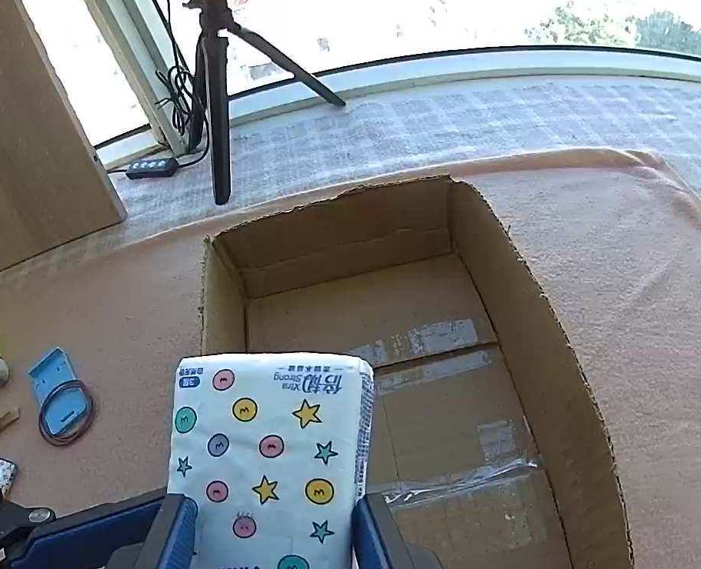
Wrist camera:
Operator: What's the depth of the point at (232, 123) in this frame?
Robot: 53.0 cm, roughly.
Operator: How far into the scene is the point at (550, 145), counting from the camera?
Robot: 41.8 cm or so.
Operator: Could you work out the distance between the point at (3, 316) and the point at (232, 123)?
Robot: Roughly 33.6 cm.
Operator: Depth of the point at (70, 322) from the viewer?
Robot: It's 36.0 cm away.
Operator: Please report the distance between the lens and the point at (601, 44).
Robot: Looks like 52.8 cm.
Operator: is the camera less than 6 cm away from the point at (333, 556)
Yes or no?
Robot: no
